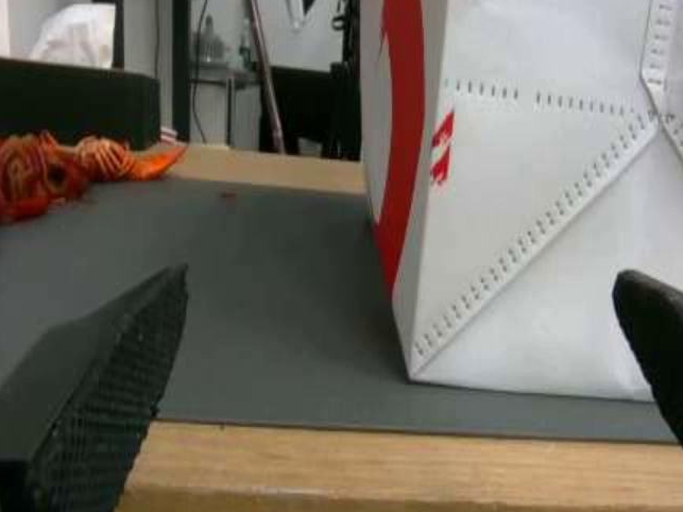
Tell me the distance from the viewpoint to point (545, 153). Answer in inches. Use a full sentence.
Point (545, 153) has a depth from the camera of 8.1 inches.
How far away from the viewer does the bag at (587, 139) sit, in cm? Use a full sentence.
Measured from the camera, the bag at (587, 139) is 20.8 centimetres away.
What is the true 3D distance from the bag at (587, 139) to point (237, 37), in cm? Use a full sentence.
The 3D distance between the bag at (587, 139) and point (237, 37) comes to 265.1 centimetres.
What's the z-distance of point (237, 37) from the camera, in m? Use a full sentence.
Relative to the camera, point (237, 37) sits at a depth of 2.651 metres.
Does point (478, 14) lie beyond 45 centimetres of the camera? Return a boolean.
False
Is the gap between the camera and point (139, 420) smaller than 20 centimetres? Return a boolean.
True
